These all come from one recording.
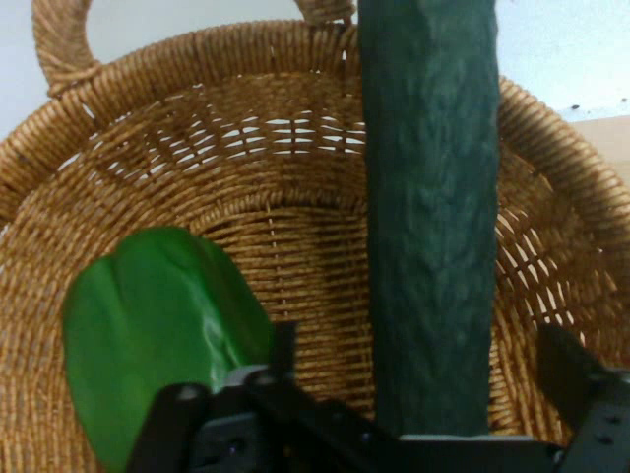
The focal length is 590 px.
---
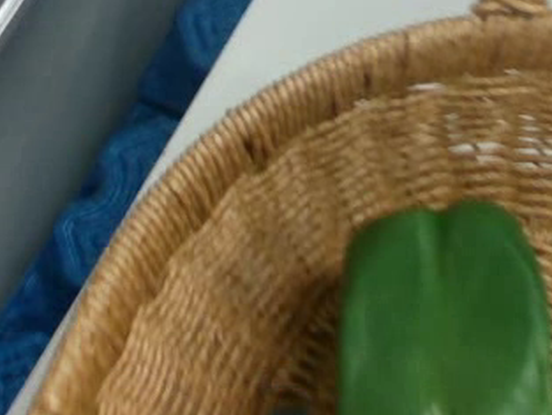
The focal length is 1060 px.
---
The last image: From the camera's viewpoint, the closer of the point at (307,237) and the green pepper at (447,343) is the green pepper at (447,343).
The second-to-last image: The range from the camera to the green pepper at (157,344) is 0.20 m.
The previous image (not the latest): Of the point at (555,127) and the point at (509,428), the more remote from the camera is the point at (509,428).
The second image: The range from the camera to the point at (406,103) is 0.34 m.
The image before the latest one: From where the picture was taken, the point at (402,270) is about 0.17 m away.
